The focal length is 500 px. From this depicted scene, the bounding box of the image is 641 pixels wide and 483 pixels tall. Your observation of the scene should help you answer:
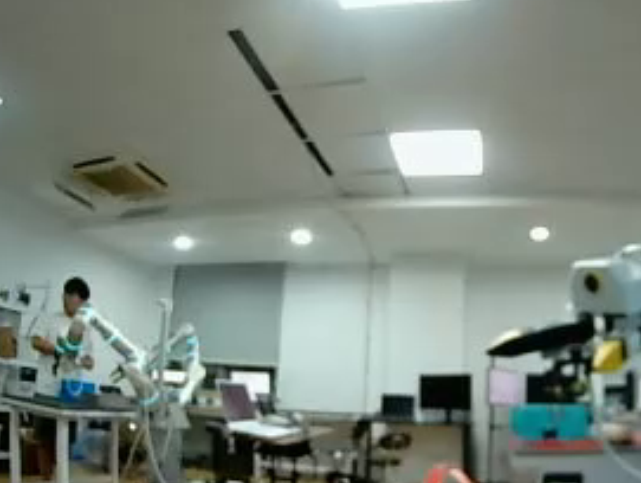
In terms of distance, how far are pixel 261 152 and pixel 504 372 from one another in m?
3.040

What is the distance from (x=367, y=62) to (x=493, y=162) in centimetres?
143.1

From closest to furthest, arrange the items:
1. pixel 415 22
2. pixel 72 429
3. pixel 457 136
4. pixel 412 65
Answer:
pixel 415 22 < pixel 412 65 < pixel 457 136 < pixel 72 429

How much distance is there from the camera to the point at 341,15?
7.367 feet

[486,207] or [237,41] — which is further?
[486,207]

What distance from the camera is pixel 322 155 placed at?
3626 mm

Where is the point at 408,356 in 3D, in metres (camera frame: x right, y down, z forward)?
(0.885, 1.178, 4.997)

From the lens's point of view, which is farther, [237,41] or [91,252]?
[91,252]

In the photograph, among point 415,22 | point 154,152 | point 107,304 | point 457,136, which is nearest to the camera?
point 415,22

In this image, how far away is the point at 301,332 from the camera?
17.821ft

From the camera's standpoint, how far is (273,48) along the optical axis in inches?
99.17

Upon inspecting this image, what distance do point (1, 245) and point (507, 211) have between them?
4.711 meters

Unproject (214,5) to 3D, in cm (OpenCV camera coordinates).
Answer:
(-55.4, -112.7, 220.0)

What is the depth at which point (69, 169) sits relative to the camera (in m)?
3.885

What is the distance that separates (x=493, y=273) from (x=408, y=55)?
3.206 metres

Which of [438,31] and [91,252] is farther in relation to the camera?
[91,252]

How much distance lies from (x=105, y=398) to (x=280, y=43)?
2392 millimetres

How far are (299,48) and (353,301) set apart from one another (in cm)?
334.7

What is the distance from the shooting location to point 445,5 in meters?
2.103

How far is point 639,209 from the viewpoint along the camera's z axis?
3.743 m

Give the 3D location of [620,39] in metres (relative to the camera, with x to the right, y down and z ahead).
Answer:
(1.439, -1.079, 2.055)

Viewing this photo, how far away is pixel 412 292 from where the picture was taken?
17.092ft

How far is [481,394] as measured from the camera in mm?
4724
